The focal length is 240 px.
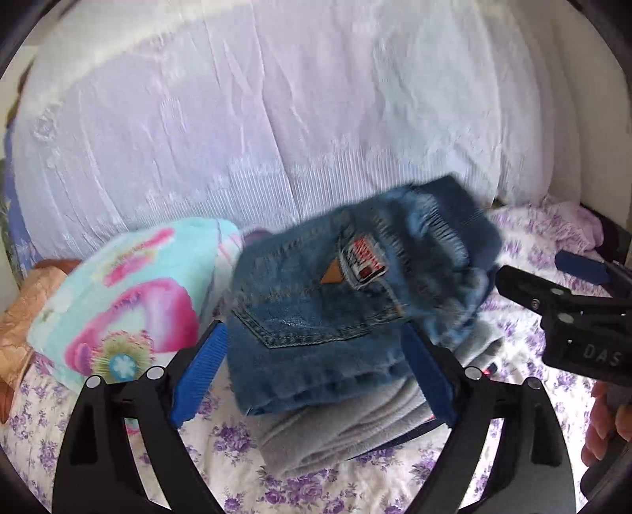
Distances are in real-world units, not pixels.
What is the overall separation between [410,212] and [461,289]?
0.07 meters

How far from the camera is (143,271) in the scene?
1.081 feet

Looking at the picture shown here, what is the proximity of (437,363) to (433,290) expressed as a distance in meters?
0.09

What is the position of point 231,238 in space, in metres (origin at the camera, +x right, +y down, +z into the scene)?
(-0.169, -0.043, 0.479)

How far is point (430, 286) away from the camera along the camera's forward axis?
157 mm

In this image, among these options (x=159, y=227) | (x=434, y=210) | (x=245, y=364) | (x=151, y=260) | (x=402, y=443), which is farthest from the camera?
(x=159, y=227)

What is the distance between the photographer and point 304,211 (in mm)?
514

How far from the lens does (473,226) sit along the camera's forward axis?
0.515ft

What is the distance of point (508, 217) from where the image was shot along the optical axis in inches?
16.27

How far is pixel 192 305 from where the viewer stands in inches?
12.48

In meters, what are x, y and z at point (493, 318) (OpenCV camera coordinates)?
(0.303, 0.099, 0.319)

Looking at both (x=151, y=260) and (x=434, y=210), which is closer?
(x=434, y=210)

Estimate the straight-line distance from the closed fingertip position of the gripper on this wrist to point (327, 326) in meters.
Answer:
0.04

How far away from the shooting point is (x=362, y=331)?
154mm

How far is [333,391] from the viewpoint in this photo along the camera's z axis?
0.14m

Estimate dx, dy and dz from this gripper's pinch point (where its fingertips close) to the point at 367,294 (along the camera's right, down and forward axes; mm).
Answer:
(39, -9, 41)

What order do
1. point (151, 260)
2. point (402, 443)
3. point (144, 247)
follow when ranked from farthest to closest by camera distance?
point (144, 247) → point (151, 260) → point (402, 443)

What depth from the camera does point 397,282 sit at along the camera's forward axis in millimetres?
169

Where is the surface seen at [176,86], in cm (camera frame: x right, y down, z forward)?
(-29.1, -36.5, 35.4)

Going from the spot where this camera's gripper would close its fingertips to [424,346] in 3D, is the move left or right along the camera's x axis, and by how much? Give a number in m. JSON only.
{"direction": "right", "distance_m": 0.045}

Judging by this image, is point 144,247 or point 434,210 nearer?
point 434,210

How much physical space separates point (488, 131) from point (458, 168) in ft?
0.40

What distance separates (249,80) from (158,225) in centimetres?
38.3

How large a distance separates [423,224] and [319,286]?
9.5cm

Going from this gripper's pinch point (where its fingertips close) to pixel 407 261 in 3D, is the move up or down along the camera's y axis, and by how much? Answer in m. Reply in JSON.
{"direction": "up", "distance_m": 0.033}

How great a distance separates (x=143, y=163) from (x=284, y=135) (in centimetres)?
33.6
